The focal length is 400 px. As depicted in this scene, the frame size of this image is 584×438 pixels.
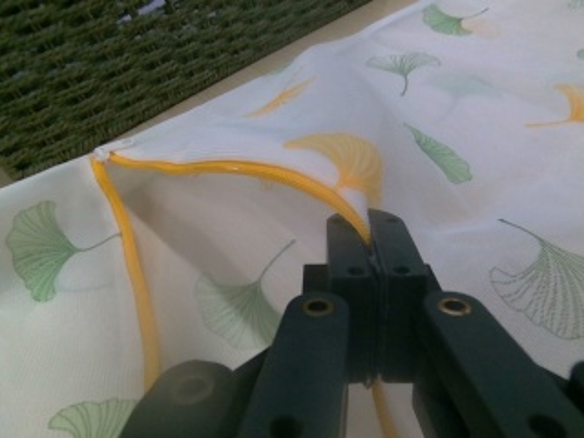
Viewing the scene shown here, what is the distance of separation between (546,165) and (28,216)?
0.271 metres

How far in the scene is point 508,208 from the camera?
0.191m

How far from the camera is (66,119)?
0.281m

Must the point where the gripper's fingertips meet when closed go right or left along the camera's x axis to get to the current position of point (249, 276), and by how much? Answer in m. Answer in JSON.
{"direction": "left", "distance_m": 0.038}

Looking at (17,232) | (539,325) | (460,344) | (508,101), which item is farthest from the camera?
(508,101)

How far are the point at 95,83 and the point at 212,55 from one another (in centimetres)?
8.9

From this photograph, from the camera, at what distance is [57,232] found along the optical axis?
0.210 metres

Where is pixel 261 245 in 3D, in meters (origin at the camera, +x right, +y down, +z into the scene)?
(-0.014, 0.013, 0.191)

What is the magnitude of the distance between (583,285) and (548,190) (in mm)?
58

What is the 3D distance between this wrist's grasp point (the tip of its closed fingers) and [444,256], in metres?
0.083

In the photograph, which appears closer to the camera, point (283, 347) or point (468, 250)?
point (283, 347)

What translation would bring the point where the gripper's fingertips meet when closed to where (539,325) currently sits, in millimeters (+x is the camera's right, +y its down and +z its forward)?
(79, 36, 37)

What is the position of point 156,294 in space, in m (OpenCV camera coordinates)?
(-0.063, 0.036, 0.193)

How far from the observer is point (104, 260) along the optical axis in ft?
0.679

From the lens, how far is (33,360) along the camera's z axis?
182 mm

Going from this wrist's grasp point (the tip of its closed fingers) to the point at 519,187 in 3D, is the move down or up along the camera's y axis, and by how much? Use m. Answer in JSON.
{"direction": "up", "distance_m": 0.023}

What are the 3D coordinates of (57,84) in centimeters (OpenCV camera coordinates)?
(-15.0, -8.7, 26.8)

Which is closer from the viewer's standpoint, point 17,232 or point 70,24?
point 17,232

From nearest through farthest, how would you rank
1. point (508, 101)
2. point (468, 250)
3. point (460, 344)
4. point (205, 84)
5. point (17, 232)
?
point (460, 344) < point (468, 250) < point (17, 232) < point (508, 101) < point (205, 84)

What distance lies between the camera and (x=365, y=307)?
0.080 meters

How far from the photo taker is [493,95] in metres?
0.254

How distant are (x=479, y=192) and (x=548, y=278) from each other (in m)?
0.058

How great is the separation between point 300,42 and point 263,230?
0.234 metres

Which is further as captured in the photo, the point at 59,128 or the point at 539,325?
the point at 59,128

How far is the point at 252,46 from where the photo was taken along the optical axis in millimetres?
335

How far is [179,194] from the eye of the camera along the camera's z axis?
0.681 feet

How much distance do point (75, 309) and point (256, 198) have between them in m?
0.099
